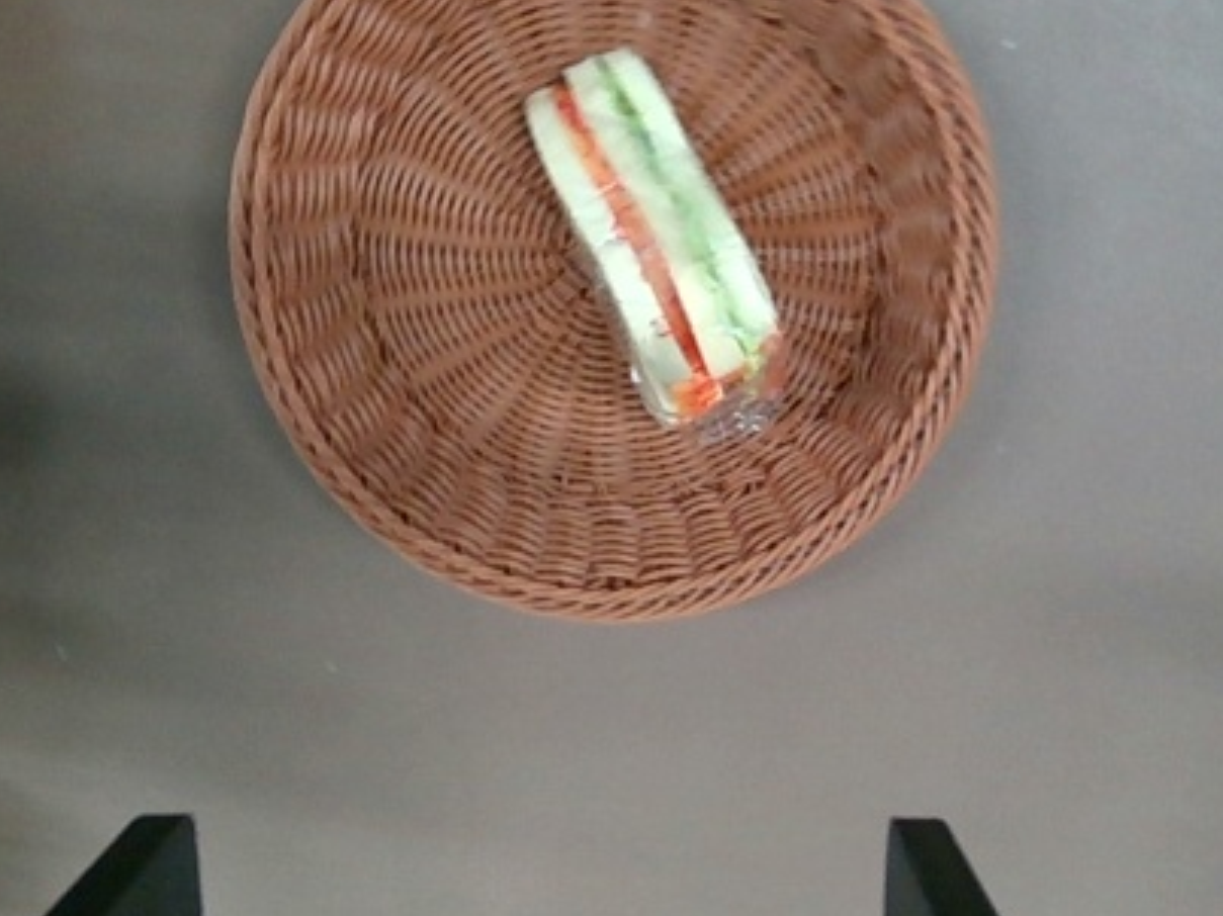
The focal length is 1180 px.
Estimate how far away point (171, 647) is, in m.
0.570
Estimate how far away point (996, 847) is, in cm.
57.0
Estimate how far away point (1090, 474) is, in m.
0.514
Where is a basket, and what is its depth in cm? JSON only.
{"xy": [878, 47], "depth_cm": 42.9}
